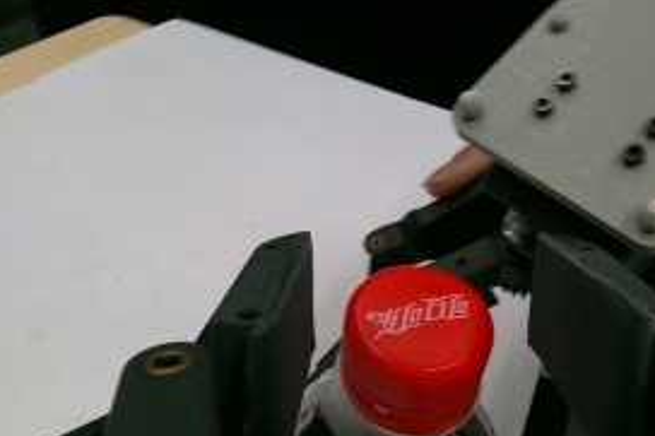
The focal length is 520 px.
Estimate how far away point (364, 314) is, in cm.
10.4
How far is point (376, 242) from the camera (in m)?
0.18
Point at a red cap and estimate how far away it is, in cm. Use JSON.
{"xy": [417, 336], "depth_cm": 10.2}
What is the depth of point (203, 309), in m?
0.33
